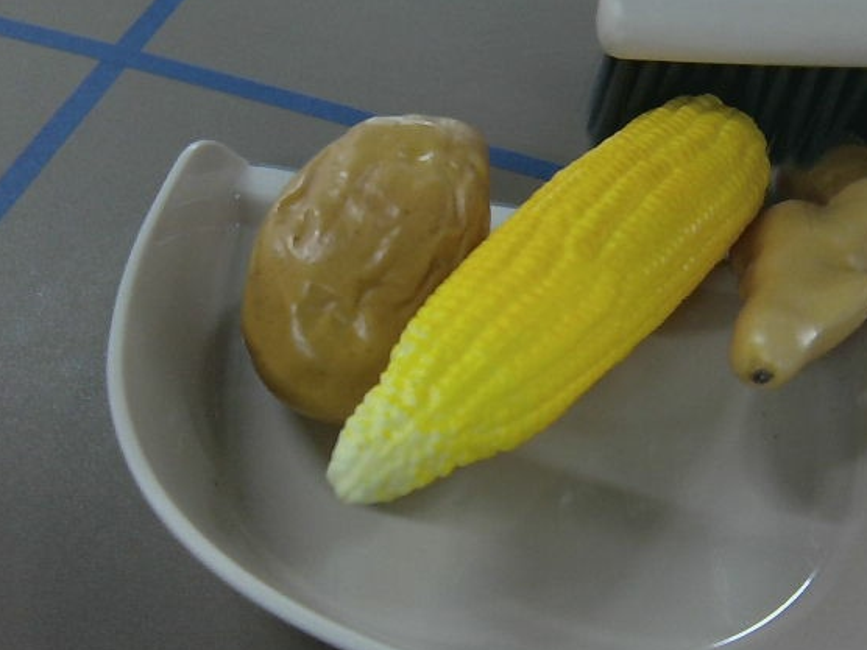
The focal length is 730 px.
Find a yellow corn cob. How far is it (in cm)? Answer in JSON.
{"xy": [577, 278], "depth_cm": 18.4}
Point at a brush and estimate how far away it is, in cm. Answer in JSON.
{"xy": [838, 56], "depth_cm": 20.4}
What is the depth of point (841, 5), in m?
0.198
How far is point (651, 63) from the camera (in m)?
0.227
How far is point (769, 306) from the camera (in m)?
0.203
